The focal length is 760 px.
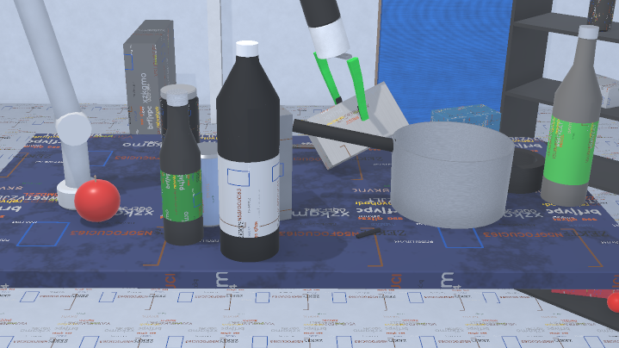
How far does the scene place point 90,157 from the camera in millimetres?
1479

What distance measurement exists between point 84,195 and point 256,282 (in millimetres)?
311

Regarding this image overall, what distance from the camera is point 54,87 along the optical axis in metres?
1.182

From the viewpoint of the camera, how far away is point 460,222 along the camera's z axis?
121.4cm

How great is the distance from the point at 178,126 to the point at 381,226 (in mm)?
362

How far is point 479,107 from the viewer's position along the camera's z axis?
156.1 centimetres

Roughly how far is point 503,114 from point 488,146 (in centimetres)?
117.3

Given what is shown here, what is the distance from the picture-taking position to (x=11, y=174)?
4.569ft

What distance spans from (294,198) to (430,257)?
0.290 metres

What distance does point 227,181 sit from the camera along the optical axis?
3.497ft

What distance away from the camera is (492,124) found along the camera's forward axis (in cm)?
153.0

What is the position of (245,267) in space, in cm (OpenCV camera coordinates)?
(-9.1, 13.3, 109.1)

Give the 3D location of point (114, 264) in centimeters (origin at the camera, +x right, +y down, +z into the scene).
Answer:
(-28.0, 12.9, 109.3)

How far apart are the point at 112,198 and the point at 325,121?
42.2 centimetres

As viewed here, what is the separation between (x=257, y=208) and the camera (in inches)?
42.32

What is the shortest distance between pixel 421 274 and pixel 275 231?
0.219 m

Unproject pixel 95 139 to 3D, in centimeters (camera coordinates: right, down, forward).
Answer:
(-44.1, -7.0, 156.9)

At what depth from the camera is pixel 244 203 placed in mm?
1069
